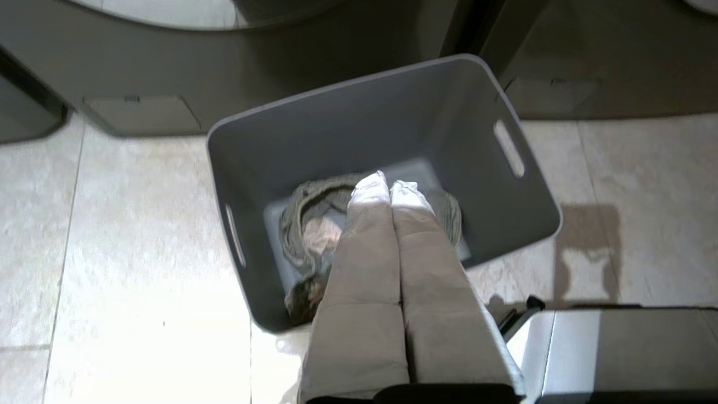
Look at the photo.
more distant: the surface at 39,267 or the surface at 557,173 = The surface at 557,173.
farther object (the surface at 232,23 | the surface at 0,392) = The surface at 0,392.
estimated depth of the surface at 564,20 = 57.0 cm.
the surface at 278,287 ↔ the surface at 0,392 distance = 47.2 cm.
camera depth of the surface at 307,163 = 65.6 cm.
depth reading for the surface at 278,287 = 65.3 cm.
